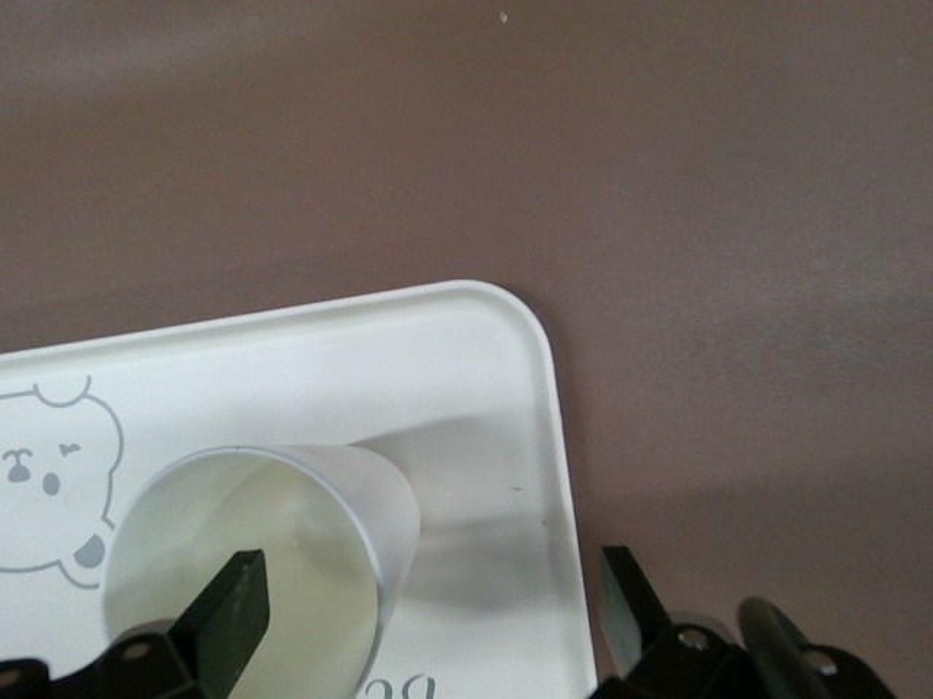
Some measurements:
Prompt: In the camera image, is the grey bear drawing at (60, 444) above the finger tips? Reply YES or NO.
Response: YES

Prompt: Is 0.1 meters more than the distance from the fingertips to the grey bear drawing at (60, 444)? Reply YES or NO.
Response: NO

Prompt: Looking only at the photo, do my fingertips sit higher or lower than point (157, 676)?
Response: higher

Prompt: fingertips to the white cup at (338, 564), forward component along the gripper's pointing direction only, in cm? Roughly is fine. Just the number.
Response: 5

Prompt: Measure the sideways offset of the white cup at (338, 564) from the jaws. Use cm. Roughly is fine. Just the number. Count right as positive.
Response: -4

